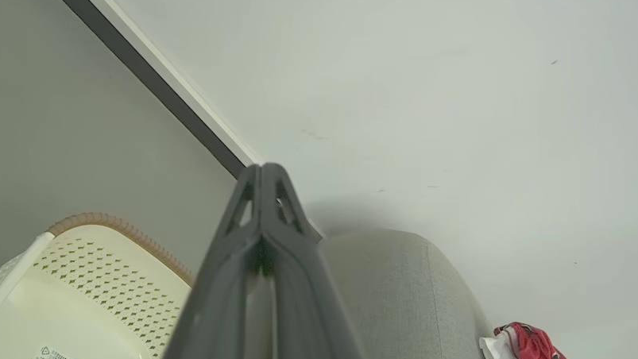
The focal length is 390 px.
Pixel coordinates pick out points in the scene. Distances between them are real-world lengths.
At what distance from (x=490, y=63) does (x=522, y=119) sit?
126 millimetres

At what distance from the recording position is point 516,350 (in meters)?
0.657

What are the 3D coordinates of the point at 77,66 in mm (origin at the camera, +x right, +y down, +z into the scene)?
(-356, -169, 519)

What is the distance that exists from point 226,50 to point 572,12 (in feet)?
1.552

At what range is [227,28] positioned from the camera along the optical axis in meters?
0.557

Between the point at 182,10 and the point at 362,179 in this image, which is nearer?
the point at 182,10

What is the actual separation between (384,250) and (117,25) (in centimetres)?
57.9

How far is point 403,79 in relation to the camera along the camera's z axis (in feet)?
2.016

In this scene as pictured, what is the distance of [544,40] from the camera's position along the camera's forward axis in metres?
0.568

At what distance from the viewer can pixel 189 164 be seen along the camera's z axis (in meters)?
0.682

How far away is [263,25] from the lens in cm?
55.3

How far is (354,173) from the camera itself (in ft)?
2.524

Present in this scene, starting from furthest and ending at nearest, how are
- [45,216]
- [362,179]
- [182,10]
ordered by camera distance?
1. [362,179]
2. [182,10]
3. [45,216]

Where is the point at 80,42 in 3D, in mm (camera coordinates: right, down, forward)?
(-362, -211, 535)

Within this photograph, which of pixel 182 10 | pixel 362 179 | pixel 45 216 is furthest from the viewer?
pixel 362 179

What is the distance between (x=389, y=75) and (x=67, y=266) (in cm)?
51.2

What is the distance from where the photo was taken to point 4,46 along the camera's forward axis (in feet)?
1.400

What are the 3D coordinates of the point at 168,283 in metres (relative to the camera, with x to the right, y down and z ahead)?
(-0.172, 0.120, 0.427)

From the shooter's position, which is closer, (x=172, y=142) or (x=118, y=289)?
(x=118, y=289)

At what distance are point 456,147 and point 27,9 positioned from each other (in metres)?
0.706

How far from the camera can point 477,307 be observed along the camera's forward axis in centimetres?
74.9

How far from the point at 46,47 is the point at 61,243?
0.305 meters
